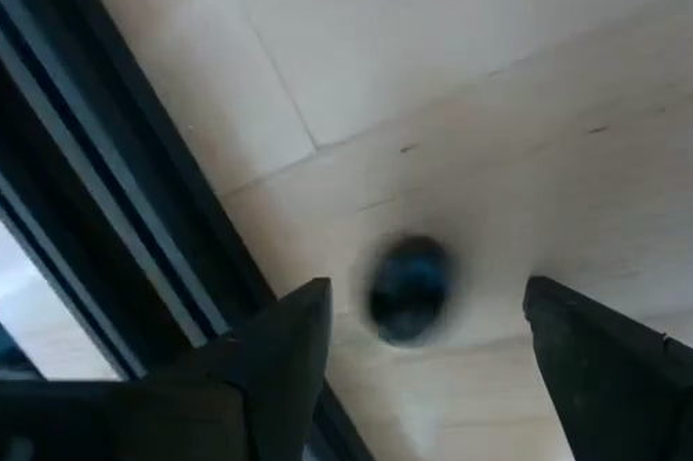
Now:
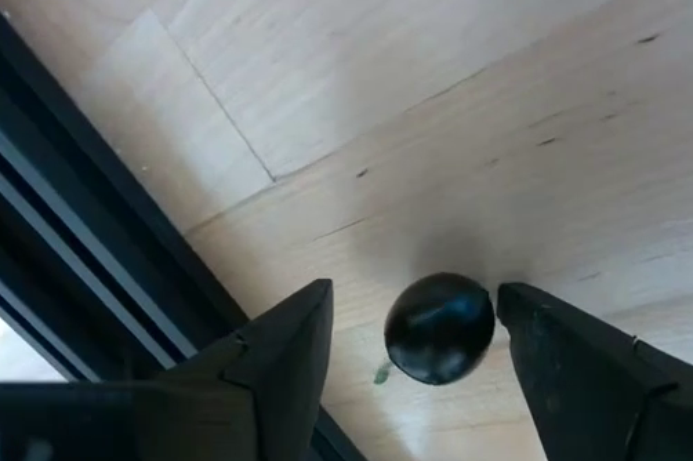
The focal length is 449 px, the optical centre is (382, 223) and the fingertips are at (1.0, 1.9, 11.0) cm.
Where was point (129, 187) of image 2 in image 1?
[175, 145]
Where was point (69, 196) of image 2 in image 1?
[120, 146]
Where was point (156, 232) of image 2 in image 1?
[194, 192]
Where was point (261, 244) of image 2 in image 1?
[295, 214]
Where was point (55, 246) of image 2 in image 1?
[100, 199]
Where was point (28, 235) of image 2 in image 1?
[72, 185]
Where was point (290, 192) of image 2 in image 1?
[332, 162]
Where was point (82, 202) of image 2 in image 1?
[130, 153]
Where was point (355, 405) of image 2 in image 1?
[363, 392]
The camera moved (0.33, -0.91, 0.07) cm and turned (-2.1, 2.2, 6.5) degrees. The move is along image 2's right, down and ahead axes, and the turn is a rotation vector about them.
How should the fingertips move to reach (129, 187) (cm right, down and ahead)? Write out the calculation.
Match in image 1: (175, 145)
Lens distortion: small
Without the rotation = (175, 145) rotated by (2.1, -2.2, -6.5) degrees = (144, 152)
Parallax in y = 152 - 187 = -35 px
Pixels from centre = 152 - 223 = -71 px
Depth = (focal length · move down - pixels from centre · move ahead) / parallax = (449 · (-0.91) - (-71) · 0.07) / (-35) = (-408.59 - (-4.97)) / (-35) = -403.62 / (-35) = 11.5 cm
Right of the camera = (x - centre x) · depth / focal length = (129 - 382) · 11.5 / 449 = -6.5 cm
Down from the camera = (y - centre y) · depth / focal length = (187 - 223) · 11.5 / 449 = -0.9 cm
Offset = (right, down, depth) - fingertips = (-6.5, -0.9, 11.5) - (1.0, 1.9, 11.0) = (-7.5, -2.8, 0.5) cm
Would closing now pinch that exact spot? no
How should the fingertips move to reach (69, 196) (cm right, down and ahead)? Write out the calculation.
Match in image 1: (120, 146)
Lens distortion: small
Without the rotation = (120, 146) rotated by (2.1, -2.2, -6.5) degrees = (86, 159)
Parallax in y = 159 - 196 = -37 px
Pixels from centre = 159 - 223 = -64 px
Depth = (focal length · move down - pixels from centre · move ahead) / parallax = (449 · (-0.91) - (-64) · 0.07) / (-37) = (-408.59 - (-4.48)) / (-37) = -404.11 / (-37) = 10.9 cm
Right of the camera = (x - centre x) · depth / focal length = (69 - 382) · 10.9 / 449 = -7.6 cm
Down from the camera = (y - centre y) · depth / focal length = (196 - 223) · 10.9 / 449 = -0.7 cm
Offset = (right, down, depth) - fingertips = (-7.6, -0.7, 10.9) - (1.0, 1.9, 11.0) = (-8.6, -2.6, -0.1) cm
Would closing now pinch that exact spot? no
